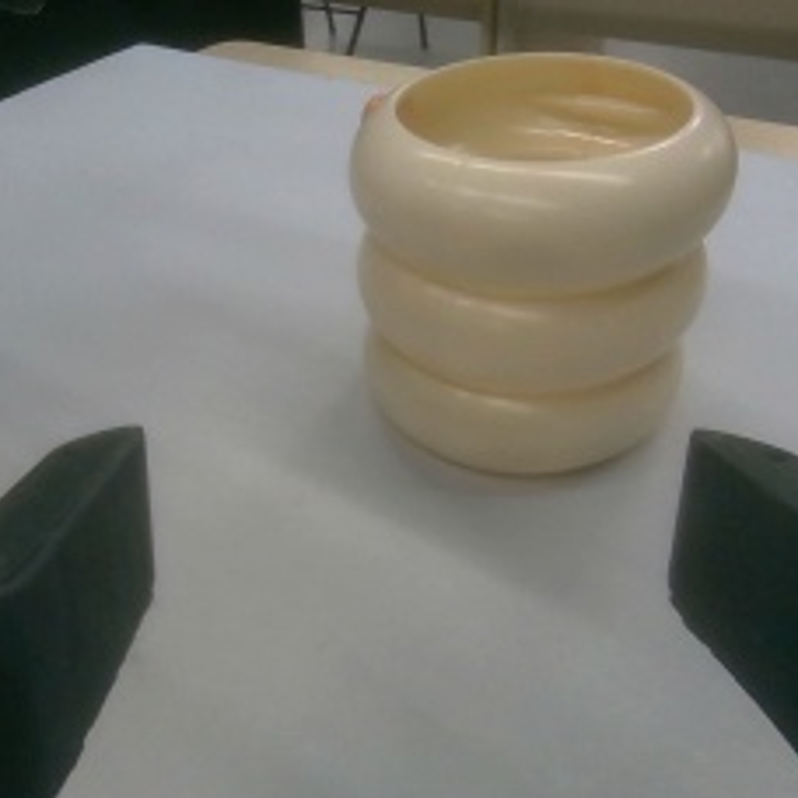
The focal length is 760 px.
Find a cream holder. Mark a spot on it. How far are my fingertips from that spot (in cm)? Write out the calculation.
Where the fingertips would meet: pixel (401, 478), depth: about 11.2 cm
Cream holder: pixel (498, 358), depth: about 20.3 cm
Ahead = object depth - fingertip depth = 20.3 - 11.2 = 9.1 cm
Right of the fingertips: about 3.3 cm
Down from the fingertips: about -2.5 cm
Distance = sqrt(ahead^2 + right^2 + down^2) = sqrt(9.1^2 + 3.3^2 + (-2.5)^2) = 10.0 cm
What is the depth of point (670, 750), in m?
0.17
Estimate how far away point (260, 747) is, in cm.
18.2
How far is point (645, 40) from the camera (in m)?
1.52
